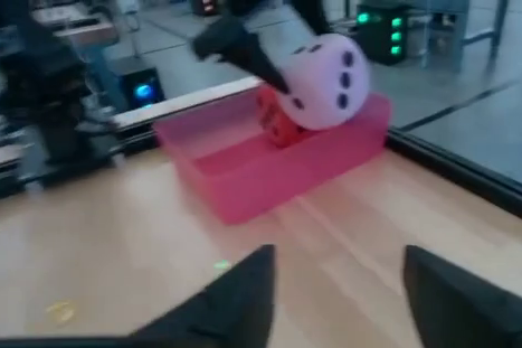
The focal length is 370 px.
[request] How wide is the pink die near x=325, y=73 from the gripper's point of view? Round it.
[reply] 4 inches
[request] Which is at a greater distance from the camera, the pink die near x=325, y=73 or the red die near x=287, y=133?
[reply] the red die
